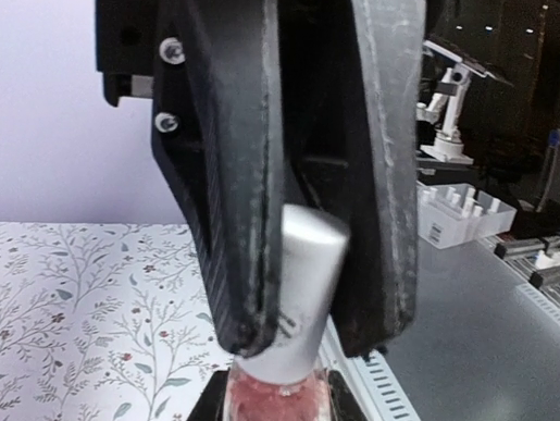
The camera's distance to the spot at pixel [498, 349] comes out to 16.6 inches.
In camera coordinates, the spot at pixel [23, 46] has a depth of 19.9 inches.
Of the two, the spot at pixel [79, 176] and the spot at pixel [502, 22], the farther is the spot at pixel [502, 22].
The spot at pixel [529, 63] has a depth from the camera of 126.0 inches.
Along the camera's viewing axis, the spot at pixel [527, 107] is 133.1 inches out.
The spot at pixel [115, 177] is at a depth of 25.6 inches.
